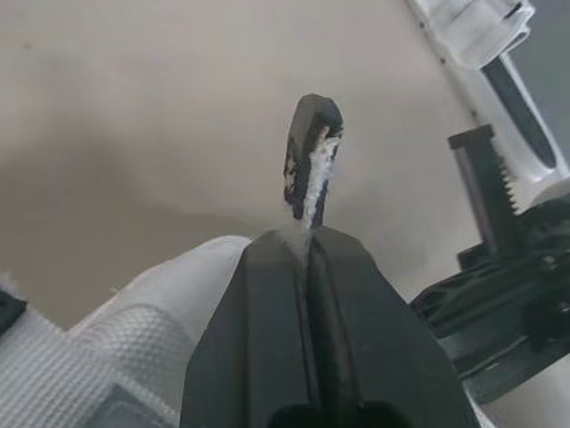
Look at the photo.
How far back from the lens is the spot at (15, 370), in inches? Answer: 2.7 in.
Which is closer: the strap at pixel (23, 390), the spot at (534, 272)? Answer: The strap at pixel (23, 390).
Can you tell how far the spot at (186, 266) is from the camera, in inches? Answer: 4.1 in.
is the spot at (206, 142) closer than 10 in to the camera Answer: Yes.
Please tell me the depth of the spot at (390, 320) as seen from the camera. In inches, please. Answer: 2.7 in.
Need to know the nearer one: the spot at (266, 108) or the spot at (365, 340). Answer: The spot at (365, 340).
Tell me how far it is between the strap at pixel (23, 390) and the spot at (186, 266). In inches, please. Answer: 1.7 in.
